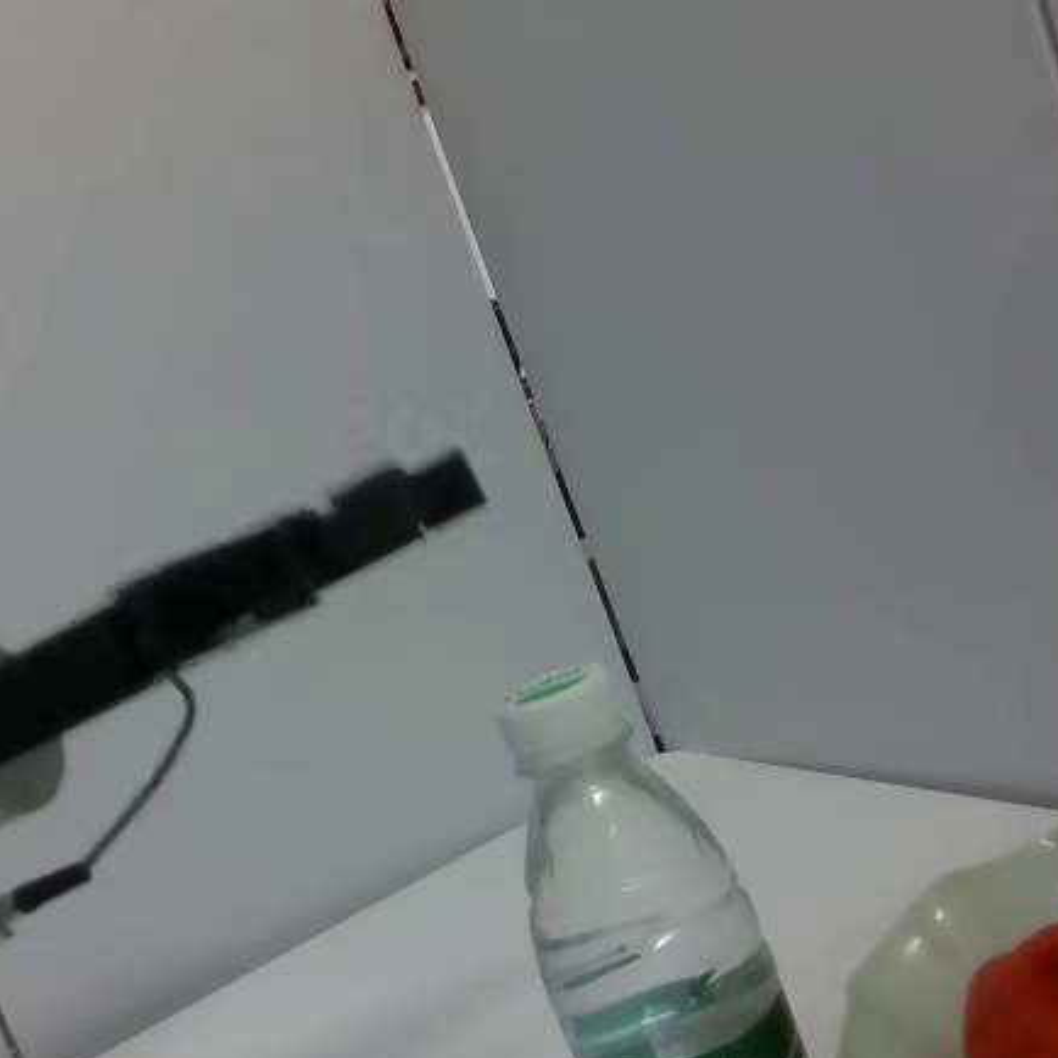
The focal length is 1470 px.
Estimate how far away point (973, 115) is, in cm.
52.9
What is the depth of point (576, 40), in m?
0.701
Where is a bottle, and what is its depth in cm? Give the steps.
Position in the image: (652, 951)
Opposite edges: (541, 975), (748, 902)
Span in pixels = sqrt((748 - 541)^2 + (975 - 902)^2) = 219 px
True span ≈ 5.8 cm
Depth = focal length * true span / span in pixels = 1470 * 5.8 / 219 = 38.9 cm
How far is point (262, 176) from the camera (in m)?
0.808
